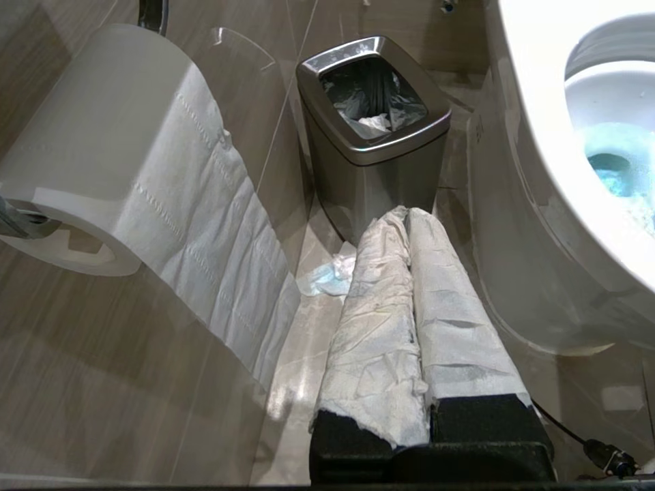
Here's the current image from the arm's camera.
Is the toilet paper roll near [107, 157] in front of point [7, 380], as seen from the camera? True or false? True
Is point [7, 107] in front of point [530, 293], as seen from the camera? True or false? True
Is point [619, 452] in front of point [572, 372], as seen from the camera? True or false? True
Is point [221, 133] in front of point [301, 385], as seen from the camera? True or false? True
